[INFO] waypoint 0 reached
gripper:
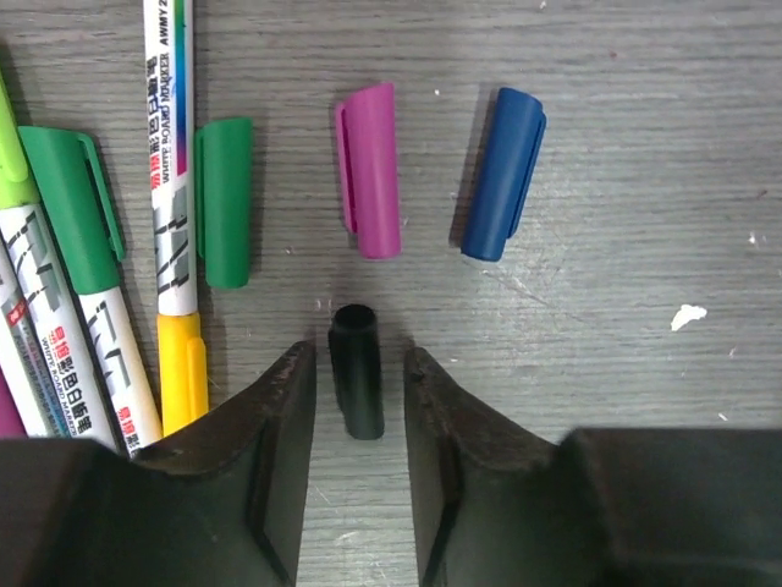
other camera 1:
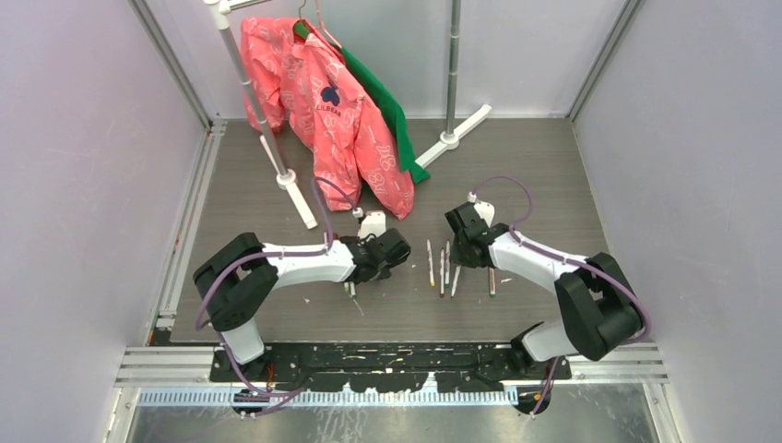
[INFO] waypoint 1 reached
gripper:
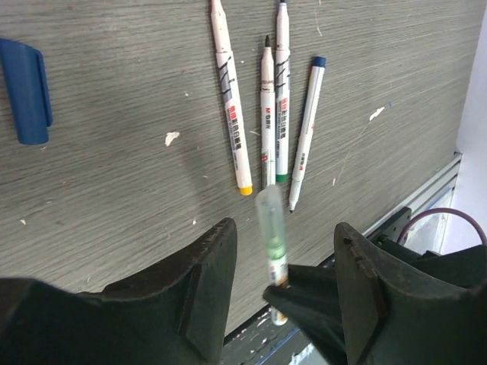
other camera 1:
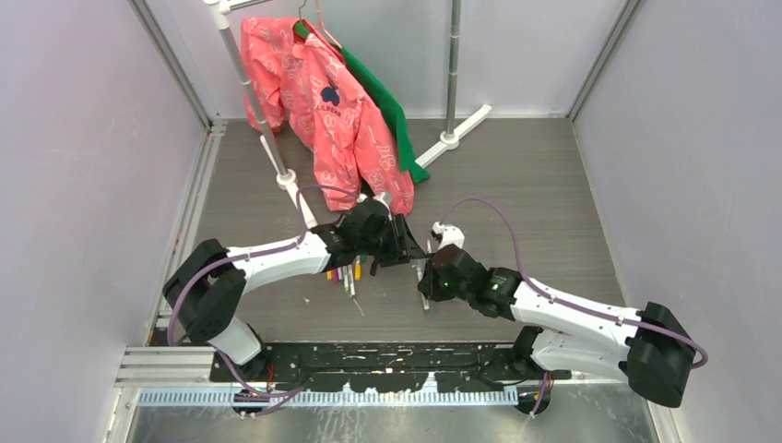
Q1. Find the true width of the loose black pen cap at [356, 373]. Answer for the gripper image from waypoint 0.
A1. 1.4 centimeters

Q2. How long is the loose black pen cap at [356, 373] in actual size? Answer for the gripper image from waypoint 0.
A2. 4.0 centimeters

